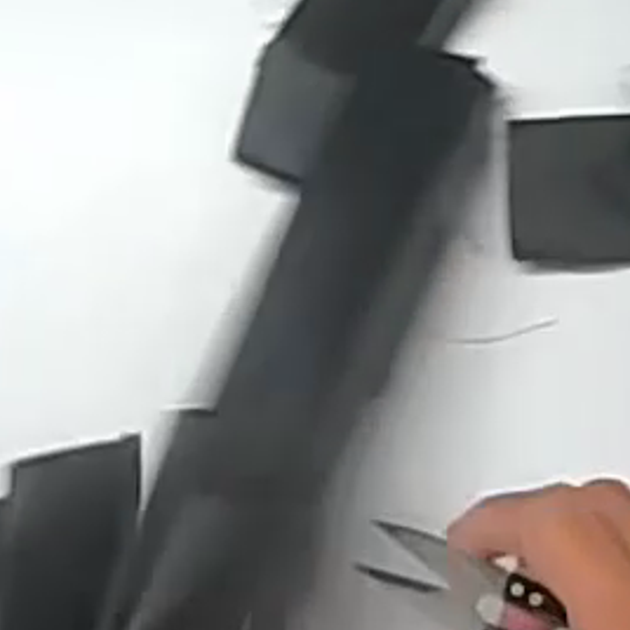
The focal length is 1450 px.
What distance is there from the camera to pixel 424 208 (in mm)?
419

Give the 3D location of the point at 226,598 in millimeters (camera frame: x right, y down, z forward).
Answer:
(-19, 61, 324)

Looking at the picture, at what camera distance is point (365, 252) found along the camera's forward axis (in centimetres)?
41.0

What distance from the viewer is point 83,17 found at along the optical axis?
49.0cm

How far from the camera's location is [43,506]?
31.3 centimetres

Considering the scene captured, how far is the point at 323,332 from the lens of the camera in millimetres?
399

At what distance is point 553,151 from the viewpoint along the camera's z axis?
430mm

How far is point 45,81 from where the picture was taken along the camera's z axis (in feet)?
1.621

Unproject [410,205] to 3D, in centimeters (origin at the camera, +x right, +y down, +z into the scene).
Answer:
(2.7, -3.1, 41.5)

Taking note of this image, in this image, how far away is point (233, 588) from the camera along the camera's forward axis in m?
0.325

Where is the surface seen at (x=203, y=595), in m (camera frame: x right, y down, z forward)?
(-0.024, 0.060, 0.320)

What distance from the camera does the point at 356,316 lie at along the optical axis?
40.4cm
